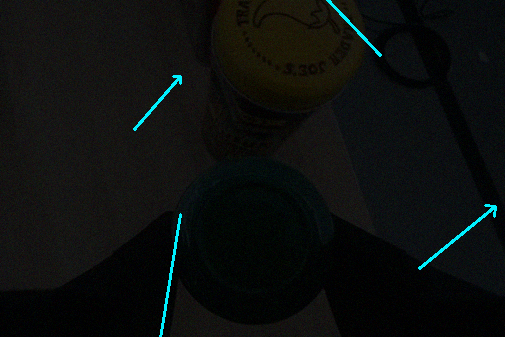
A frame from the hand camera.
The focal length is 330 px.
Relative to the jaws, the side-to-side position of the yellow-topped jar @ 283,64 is 0.009 meters right.
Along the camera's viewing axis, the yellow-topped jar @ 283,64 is 0.095 meters out.
